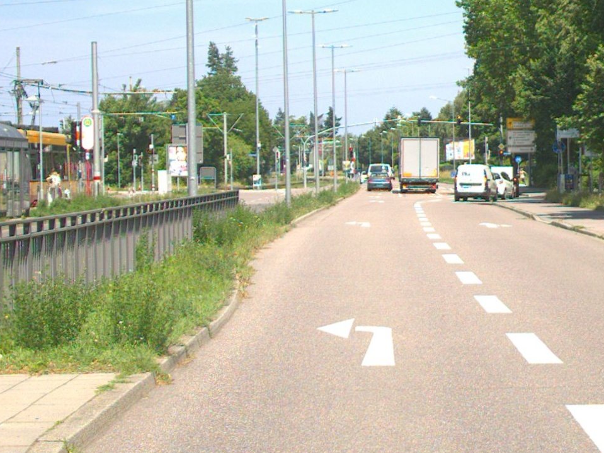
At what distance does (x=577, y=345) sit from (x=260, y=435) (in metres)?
6.62

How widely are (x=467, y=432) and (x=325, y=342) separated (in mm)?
6302

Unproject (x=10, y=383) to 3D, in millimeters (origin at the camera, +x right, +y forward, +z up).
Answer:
(-1897, 14185, -1012)

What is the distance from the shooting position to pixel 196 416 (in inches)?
517

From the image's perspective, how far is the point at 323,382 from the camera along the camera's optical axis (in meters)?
15.2

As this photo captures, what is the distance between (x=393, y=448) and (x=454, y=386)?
11.0 ft

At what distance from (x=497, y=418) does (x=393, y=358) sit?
3.92 meters

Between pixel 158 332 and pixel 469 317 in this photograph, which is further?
pixel 469 317

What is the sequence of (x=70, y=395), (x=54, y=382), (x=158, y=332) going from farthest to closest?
(x=158, y=332)
(x=54, y=382)
(x=70, y=395)

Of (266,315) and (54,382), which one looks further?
(266,315)

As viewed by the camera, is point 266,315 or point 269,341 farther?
point 266,315

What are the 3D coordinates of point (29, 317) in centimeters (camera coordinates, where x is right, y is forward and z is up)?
(-195, 1563, -65)

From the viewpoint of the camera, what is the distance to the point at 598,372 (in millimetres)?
15739

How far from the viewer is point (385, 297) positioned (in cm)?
2499

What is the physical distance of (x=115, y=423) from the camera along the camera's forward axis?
12.0 meters

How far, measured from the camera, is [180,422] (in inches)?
500

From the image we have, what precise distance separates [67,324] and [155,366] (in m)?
1.11

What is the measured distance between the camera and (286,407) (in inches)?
534

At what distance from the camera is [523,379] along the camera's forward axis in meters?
15.3

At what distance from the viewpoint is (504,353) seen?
17.5m

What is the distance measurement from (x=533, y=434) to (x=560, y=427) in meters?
0.35

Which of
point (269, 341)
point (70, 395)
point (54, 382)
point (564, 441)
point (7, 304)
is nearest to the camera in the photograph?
point (564, 441)

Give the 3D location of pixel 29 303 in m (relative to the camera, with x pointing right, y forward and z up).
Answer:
(-1.97, 15.77, -0.55)
